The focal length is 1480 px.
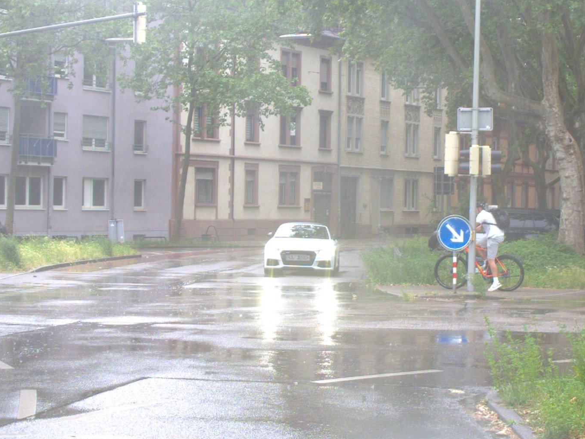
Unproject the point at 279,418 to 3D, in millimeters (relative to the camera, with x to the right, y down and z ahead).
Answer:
(-96, 1402, 10500)

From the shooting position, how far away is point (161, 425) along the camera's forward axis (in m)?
9.92

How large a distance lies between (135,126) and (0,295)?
40.0 meters

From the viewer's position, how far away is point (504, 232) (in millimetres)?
30249

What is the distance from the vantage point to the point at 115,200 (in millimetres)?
68858

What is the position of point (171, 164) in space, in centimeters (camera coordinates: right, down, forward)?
(-586, -266, 7192)

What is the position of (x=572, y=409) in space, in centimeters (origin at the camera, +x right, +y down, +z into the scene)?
(196, 132, 1041)

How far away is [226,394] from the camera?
457 inches

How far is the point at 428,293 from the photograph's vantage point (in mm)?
27807

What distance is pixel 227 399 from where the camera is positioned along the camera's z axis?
1129 centimetres

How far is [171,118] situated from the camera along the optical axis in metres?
72.0

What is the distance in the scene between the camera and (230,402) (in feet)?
36.7

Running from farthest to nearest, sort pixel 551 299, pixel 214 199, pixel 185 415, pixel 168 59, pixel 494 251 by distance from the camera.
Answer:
pixel 214 199
pixel 168 59
pixel 494 251
pixel 551 299
pixel 185 415

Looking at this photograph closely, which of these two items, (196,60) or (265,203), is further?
(265,203)

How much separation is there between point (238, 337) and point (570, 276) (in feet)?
55.9

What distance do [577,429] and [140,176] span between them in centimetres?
6127

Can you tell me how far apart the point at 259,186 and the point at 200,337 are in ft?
205

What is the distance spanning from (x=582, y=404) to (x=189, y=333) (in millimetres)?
7044

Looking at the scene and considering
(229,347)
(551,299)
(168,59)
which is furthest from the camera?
(168,59)

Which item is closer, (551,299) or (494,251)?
(551,299)

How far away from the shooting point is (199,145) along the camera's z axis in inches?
2645

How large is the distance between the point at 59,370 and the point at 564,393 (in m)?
20.3

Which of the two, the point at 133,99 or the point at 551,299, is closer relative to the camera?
the point at 551,299
